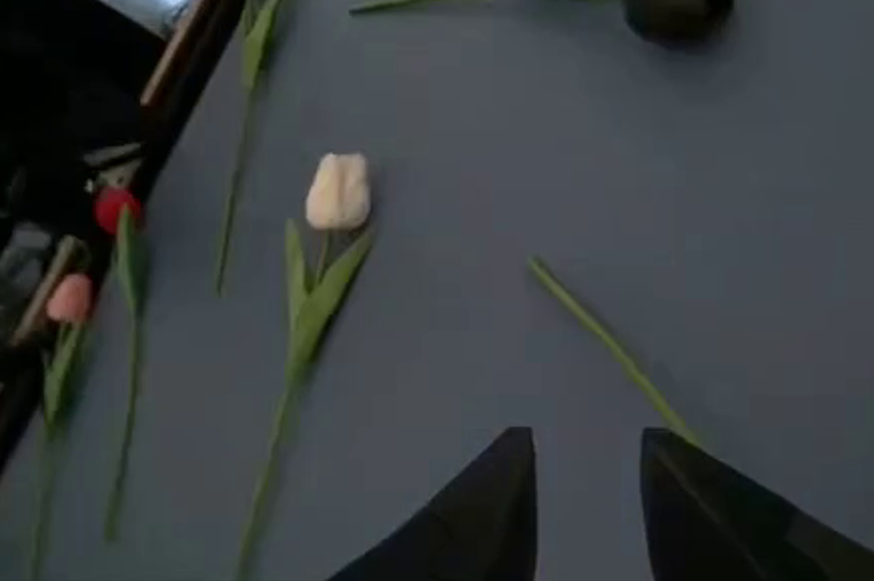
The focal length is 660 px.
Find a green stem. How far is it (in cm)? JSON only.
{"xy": [550, 281], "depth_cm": 27.5}
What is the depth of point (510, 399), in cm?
27.1
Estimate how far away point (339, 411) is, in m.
0.34
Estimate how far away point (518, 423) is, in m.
0.27
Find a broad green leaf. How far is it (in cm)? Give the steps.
Location: (321, 301)
Opposite edges: (286, 370), (355, 240)
Size in the image = sqrt((355 - 286)^2 + (370 - 240)^2) = 147 px
Physical size: about 8.1 cm
Distance from the camera = focal length * physical size / size in the image = 660 * 8.1 / 147 = 36.4 cm
